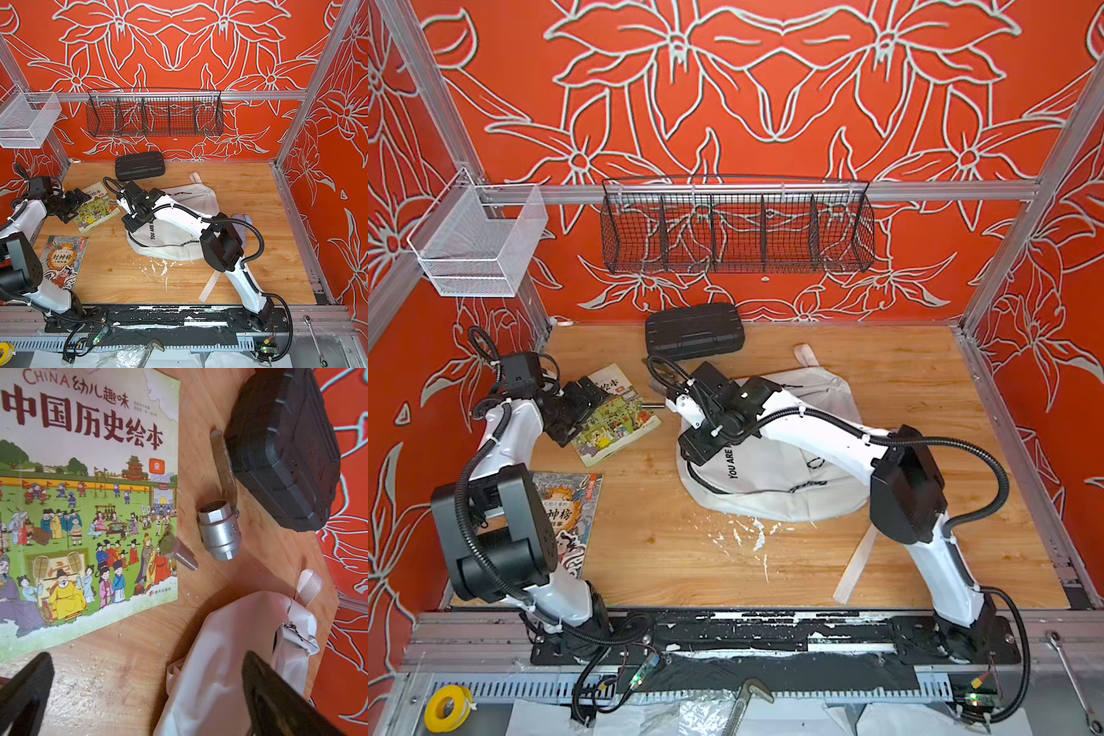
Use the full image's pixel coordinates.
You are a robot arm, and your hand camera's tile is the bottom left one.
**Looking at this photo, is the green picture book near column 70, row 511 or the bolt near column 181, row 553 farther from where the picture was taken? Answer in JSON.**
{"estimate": "bolt"}

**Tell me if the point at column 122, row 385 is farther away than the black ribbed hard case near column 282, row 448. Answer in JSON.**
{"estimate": false}

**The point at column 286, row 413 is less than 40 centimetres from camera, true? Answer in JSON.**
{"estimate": true}

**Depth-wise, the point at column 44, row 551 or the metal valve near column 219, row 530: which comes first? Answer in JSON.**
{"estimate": "point at column 44, row 551"}

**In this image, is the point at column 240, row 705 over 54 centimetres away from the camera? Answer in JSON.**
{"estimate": false}

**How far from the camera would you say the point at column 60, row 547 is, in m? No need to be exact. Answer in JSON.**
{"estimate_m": 0.15}

